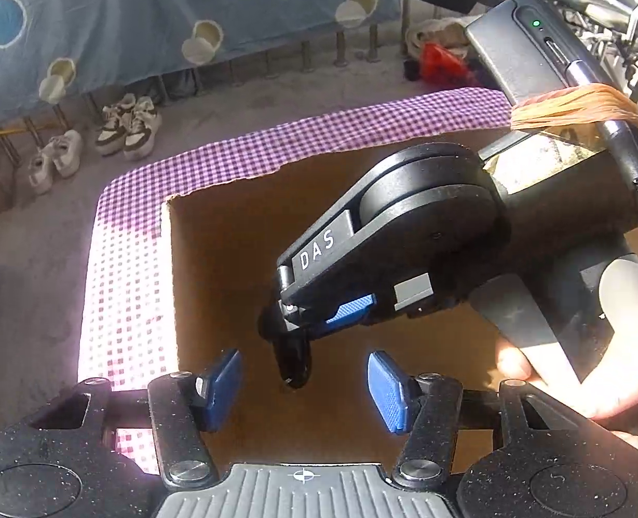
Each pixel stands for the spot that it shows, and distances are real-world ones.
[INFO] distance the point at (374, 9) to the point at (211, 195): 141.4 centimeters
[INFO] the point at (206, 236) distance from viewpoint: 24.1 centimeters
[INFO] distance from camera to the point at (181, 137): 120.0 centimeters
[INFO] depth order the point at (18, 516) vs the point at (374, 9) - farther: the point at (374, 9)
